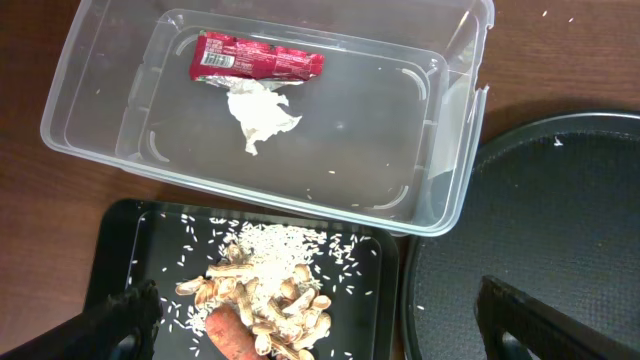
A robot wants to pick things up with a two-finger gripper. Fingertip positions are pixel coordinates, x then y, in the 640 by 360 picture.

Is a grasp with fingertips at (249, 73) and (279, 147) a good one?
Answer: Yes

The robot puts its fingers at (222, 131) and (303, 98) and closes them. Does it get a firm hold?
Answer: Yes

